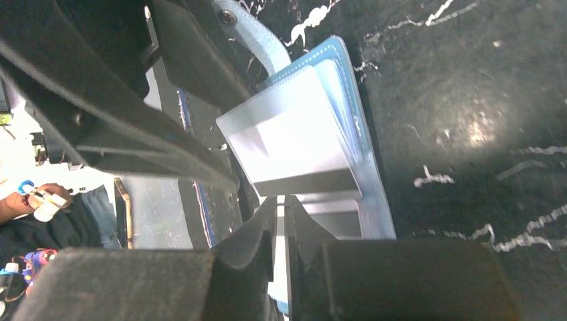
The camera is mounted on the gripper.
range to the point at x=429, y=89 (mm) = 118
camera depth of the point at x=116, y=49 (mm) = 142
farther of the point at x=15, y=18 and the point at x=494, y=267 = point at x=15, y=18
